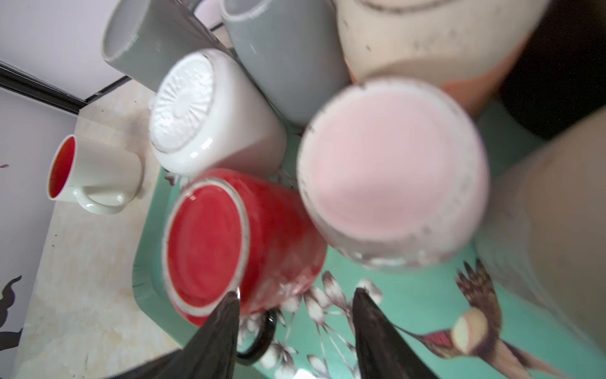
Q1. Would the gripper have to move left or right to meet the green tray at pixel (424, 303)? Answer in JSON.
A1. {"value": "right"}

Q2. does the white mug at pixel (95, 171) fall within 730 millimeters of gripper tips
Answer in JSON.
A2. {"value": true}

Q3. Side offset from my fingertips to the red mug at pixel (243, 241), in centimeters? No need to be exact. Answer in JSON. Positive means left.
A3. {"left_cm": 3}

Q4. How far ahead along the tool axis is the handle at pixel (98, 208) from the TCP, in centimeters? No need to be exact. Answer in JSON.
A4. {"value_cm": 17}

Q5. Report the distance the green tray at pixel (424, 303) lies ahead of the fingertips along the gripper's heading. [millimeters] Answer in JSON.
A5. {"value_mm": 29}

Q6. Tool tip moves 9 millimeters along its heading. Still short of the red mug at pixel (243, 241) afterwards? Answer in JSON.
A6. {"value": true}

